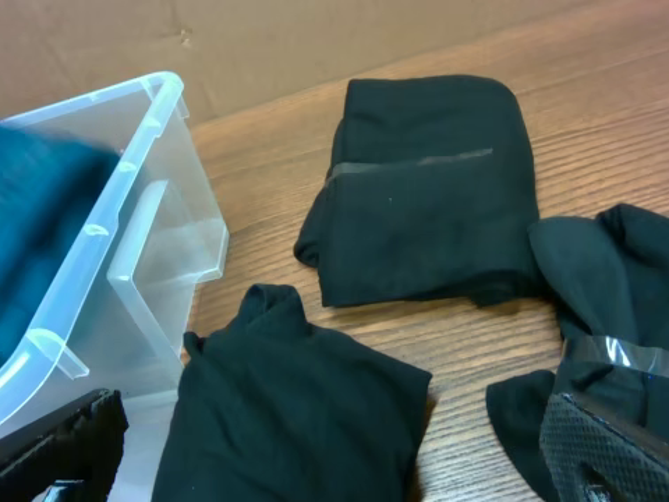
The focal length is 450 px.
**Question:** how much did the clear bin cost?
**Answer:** can't tell from a photo

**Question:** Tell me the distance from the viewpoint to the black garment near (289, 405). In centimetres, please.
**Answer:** 21cm.

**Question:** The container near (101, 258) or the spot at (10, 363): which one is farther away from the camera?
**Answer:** The container near (101, 258).

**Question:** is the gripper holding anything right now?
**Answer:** doesn't look like it, jaws are open

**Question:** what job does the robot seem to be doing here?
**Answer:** probably sorting or packing dark cloths with a plastic bin

